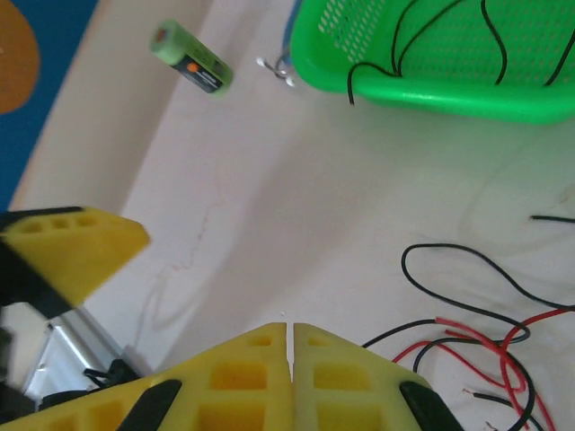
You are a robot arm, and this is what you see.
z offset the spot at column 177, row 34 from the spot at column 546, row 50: 147 millimetres
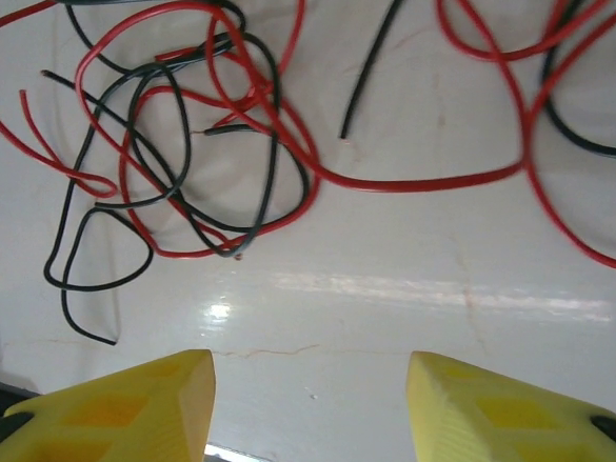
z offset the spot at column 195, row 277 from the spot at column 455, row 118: 75 millimetres
